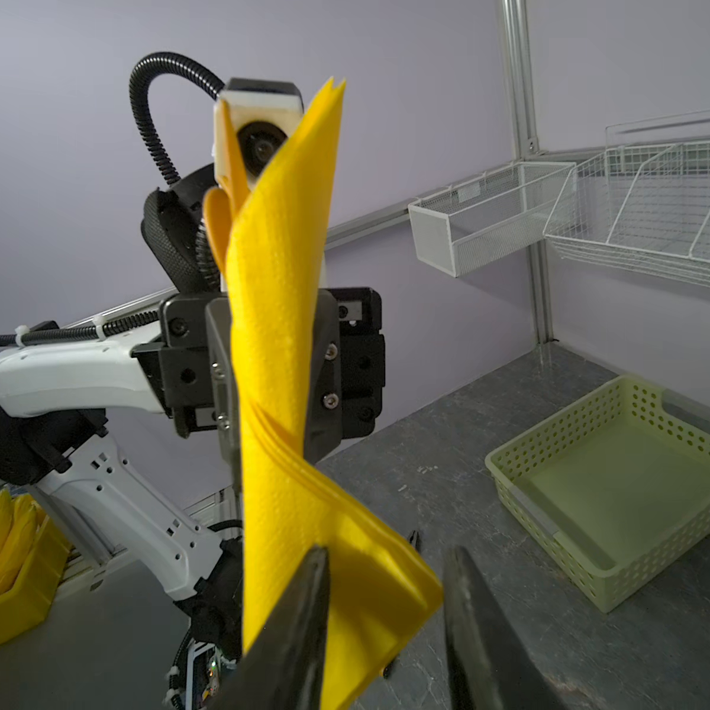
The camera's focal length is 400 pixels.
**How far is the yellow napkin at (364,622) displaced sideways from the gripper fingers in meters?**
left: 0.004

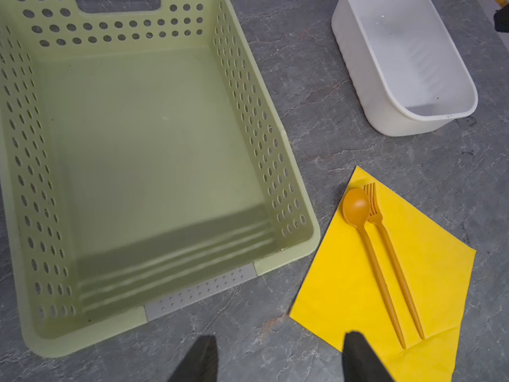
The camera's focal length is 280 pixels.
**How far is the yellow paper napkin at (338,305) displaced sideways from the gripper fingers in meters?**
right: 0.073

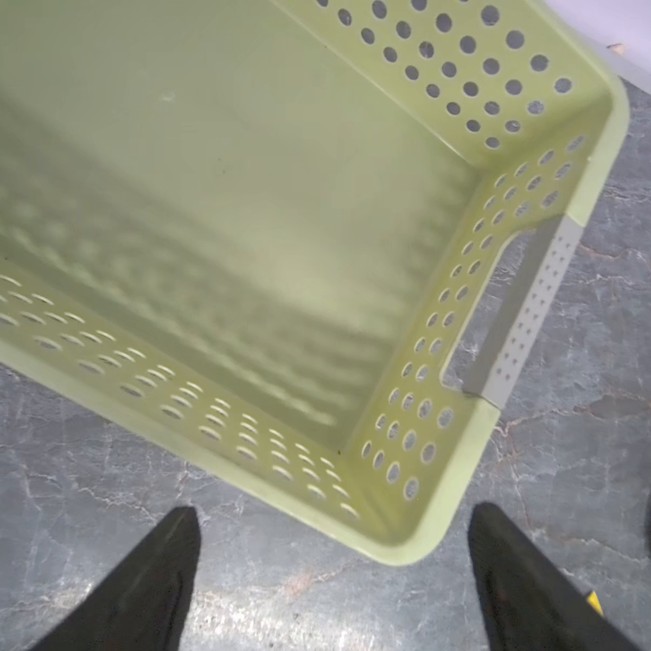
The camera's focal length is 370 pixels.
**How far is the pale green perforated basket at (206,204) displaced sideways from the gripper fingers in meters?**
left: 0.062

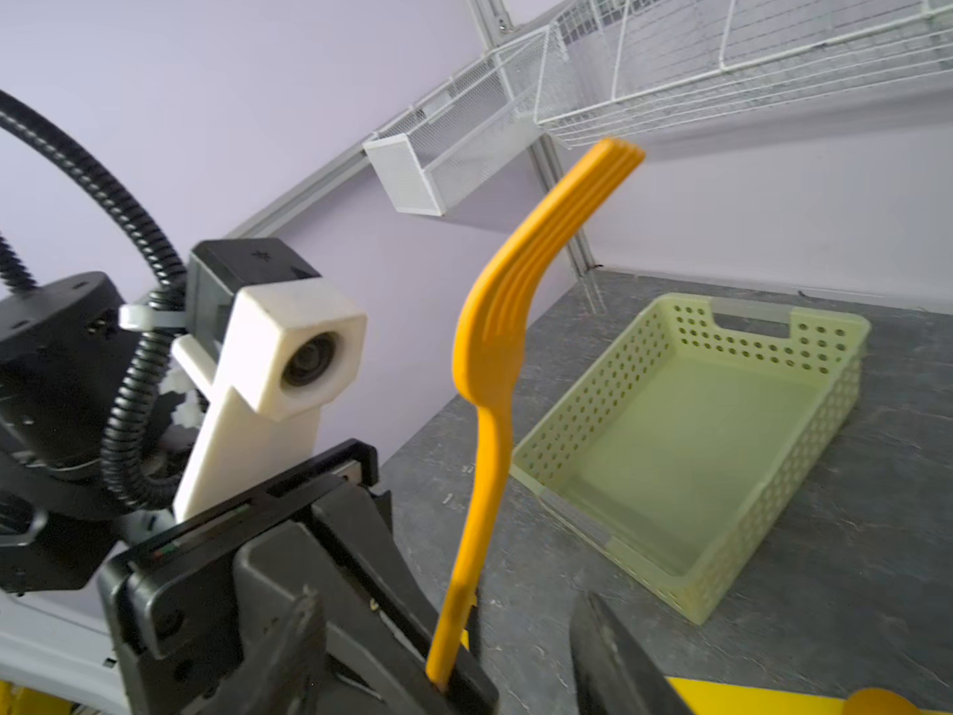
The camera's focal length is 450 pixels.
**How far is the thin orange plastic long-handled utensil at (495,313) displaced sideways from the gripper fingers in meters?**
right: 0.010

